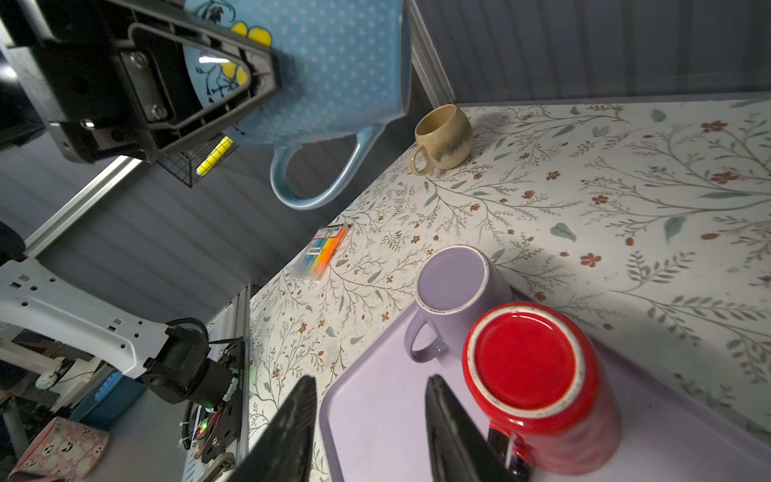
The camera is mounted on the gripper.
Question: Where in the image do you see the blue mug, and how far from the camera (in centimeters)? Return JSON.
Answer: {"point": [333, 62], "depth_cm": 12.5}

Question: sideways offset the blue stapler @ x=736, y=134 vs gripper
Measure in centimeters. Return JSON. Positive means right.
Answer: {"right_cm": null}

